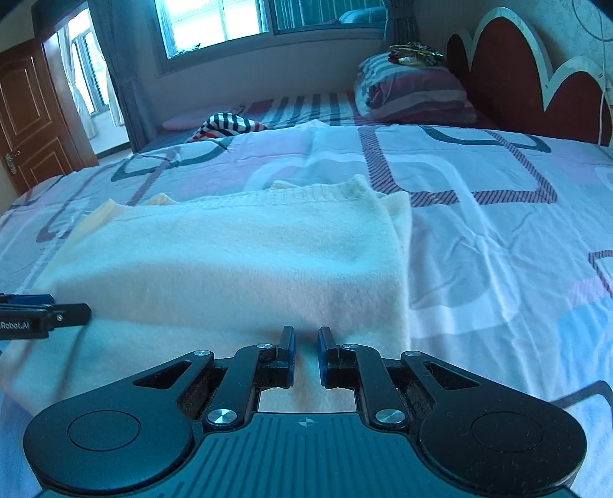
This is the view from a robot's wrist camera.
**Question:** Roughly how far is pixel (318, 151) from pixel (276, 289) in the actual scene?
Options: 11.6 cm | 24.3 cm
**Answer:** 24.3 cm

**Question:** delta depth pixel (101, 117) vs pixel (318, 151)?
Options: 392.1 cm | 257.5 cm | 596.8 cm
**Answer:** 257.5 cm

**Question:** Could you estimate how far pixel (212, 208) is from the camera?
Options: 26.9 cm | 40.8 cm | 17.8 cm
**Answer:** 26.9 cm

